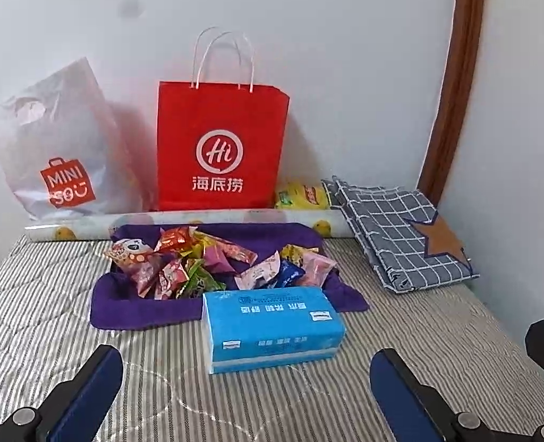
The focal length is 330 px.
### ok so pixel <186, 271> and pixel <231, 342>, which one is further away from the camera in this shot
Pixel <186, 271>, I'd say.

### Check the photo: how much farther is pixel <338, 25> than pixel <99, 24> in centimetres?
12.0 centimetres behind.

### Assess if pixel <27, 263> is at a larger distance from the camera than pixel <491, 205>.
No

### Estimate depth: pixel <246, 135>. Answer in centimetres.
Roughly 58.1 centimetres.

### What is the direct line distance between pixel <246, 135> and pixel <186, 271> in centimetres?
28.3 centimetres

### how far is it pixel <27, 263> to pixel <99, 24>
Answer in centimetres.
Close to 47.7 centimetres.

